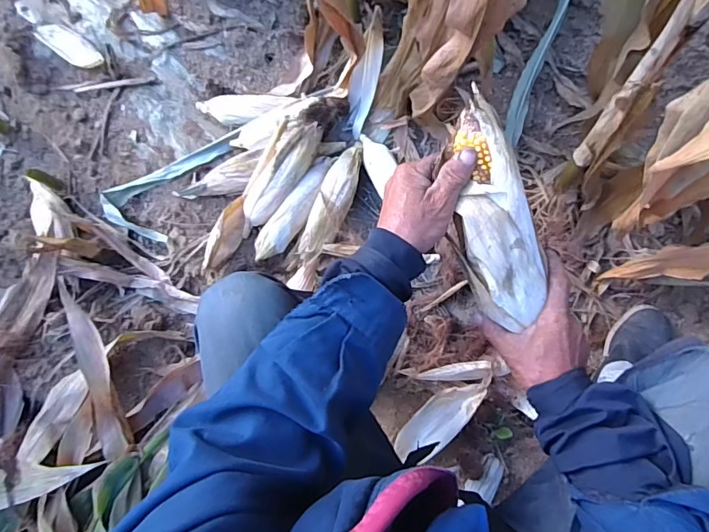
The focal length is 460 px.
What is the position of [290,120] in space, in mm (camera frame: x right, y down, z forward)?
(-127, -296, 982)

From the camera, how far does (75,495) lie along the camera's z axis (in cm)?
85.4

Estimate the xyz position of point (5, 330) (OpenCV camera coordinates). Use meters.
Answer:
(-0.677, 0.128, 0.946)

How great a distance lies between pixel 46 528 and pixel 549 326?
3.050ft

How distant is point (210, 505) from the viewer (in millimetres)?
302

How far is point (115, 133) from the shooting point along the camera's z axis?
1164mm

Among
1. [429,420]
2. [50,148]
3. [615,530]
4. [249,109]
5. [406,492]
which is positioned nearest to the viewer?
[406,492]

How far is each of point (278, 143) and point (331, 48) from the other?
242mm

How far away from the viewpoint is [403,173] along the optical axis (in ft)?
1.437

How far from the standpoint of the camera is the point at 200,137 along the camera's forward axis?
1.117 metres

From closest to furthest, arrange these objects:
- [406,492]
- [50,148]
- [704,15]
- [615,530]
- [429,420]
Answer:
1. [406,492]
2. [615,530]
3. [704,15]
4. [429,420]
5. [50,148]

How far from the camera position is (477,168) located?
0.434m

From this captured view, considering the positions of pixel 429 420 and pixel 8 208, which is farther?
pixel 8 208

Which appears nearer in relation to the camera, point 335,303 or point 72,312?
point 335,303

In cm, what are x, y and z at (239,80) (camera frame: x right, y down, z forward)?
(-26.9, -43.9, 115.2)

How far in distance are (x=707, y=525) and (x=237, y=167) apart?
3.170 ft

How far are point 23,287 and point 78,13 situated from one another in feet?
2.432

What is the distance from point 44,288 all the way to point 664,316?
48.54 inches

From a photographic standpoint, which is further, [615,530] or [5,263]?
[5,263]

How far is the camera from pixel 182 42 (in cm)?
120.5

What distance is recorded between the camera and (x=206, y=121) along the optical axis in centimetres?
111.4

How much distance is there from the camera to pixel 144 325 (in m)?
1.005

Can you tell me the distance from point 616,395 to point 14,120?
1434 mm
